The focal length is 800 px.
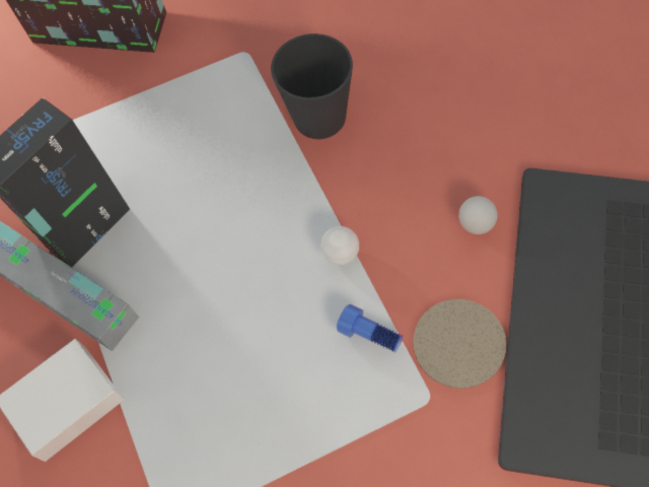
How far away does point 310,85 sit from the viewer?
92.1 cm

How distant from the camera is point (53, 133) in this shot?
2.396ft

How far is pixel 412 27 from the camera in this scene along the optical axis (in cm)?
97.3

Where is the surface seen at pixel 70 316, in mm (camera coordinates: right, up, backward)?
(-248, -71, -801)

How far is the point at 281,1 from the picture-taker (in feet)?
3.30

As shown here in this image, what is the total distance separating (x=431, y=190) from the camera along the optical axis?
34.42 inches

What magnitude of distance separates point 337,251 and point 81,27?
1.400ft

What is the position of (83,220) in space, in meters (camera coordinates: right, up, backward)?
(-0.246, 0.023, -0.836)

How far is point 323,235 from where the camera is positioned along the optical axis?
0.82m

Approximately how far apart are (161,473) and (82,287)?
0.653 feet

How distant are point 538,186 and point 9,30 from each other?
0.68 meters

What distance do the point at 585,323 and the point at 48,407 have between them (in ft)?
1.72

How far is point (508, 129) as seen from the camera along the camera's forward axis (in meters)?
0.90

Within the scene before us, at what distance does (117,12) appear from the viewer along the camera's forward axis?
36.58 inches

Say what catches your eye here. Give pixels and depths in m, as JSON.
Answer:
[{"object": "cup", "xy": [314, 77], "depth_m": 0.912}, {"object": "ball", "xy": [340, 246], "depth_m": 0.810}, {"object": "box", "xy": [51, 282], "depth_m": 0.818}]
